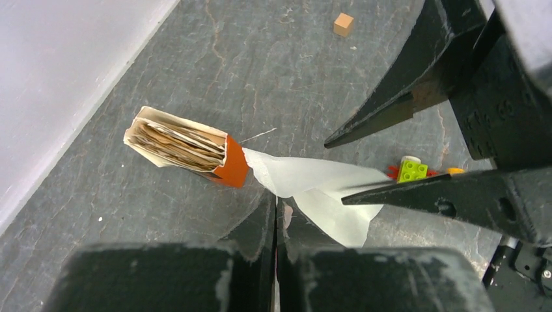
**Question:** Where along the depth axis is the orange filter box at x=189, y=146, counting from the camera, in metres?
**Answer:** Looks like 0.366 metres.

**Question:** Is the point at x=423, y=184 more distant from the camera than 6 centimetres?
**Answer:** yep

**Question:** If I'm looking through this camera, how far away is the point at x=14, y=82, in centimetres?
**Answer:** It's roughly 43.9 centimetres from the lens.

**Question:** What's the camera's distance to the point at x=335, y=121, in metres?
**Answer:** Approximately 0.470 metres.

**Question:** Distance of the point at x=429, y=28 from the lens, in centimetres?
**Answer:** Looks like 10.3 centimetres.

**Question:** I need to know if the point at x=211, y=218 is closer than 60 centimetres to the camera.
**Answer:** yep

